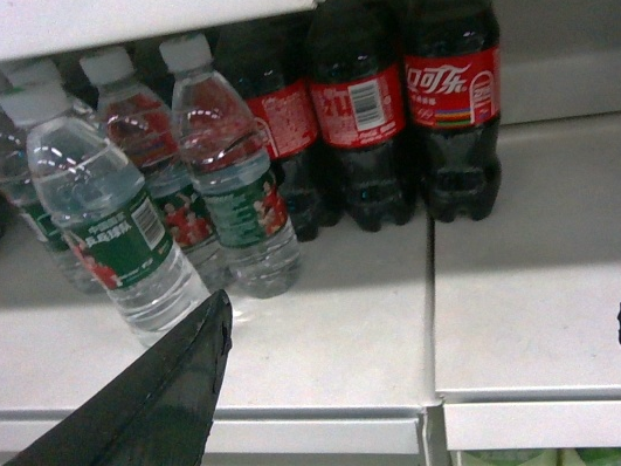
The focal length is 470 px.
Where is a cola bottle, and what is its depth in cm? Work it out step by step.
Position in the image: (452, 39)
Edges: (406, 74), (498, 73)
Size in pixels = √((498 − 406)² + (74 − 73)²) = 92 px
True size ≈ 7.3 cm
Distance = focal length × true size ÷ size in pixels = 470 × 7.3 ÷ 92 = 37.3 cm
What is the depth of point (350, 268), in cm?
42.6
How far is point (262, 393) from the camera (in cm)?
33.5
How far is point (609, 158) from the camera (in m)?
0.48
